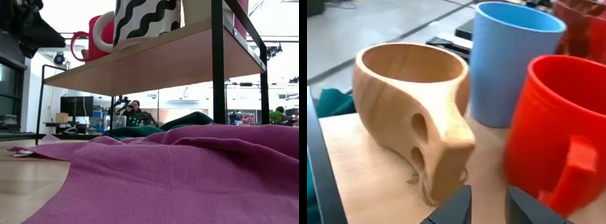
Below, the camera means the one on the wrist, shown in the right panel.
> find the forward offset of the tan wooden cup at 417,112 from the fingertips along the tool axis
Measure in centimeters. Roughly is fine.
Looking down the gripper's axis, the fingertips are behind the tan wooden cup at 417,112 by 7 cm.
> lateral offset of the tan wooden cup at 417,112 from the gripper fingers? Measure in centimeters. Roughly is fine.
The side-to-side move that centers the gripper on the tan wooden cup at 417,112 is 4 cm left.
